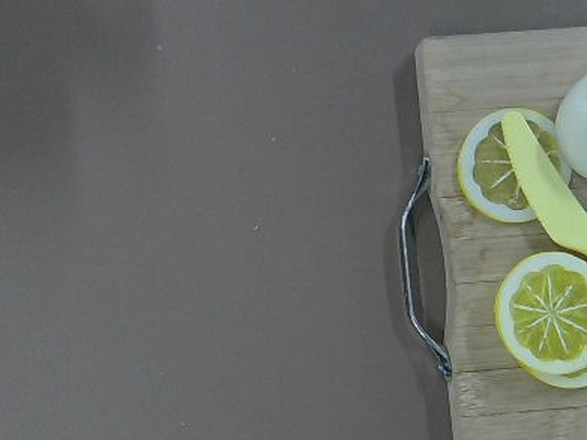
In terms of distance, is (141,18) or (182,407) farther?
(141,18)

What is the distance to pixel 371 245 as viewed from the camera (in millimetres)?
373

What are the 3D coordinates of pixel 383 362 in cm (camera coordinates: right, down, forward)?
(4.7, 7.5, 36.5)

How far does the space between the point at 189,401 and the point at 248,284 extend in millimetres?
68

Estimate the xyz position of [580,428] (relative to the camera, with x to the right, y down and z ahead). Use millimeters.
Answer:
(145, 106, 353)

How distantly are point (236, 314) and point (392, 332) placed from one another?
0.271ft

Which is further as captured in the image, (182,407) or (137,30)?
(137,30)

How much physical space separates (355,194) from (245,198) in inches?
2.30

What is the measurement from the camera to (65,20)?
379mm

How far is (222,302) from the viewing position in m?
0.36

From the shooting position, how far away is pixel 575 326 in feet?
1.12

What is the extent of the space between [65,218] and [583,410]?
0.933ft

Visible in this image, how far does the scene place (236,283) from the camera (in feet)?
1.20

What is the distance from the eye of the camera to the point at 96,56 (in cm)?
37.8

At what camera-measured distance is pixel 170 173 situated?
372mm

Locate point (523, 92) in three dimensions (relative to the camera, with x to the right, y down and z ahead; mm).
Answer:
(120, -66, 375)

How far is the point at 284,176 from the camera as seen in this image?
375 millimetres

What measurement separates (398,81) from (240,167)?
0.10 m

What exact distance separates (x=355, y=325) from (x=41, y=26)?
0.760ft

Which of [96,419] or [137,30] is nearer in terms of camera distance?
[96,419]

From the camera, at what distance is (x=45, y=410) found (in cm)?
35.0
